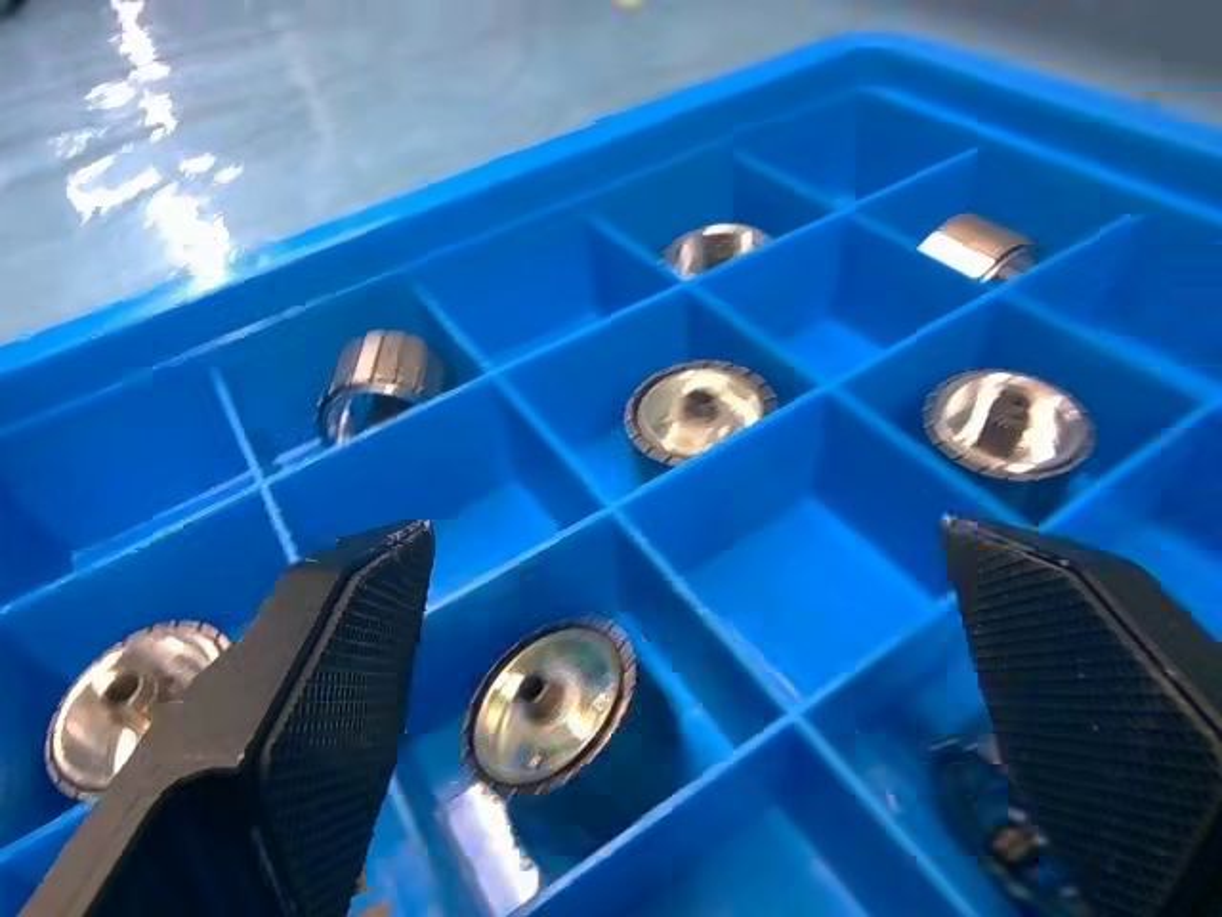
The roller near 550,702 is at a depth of 5 inches.
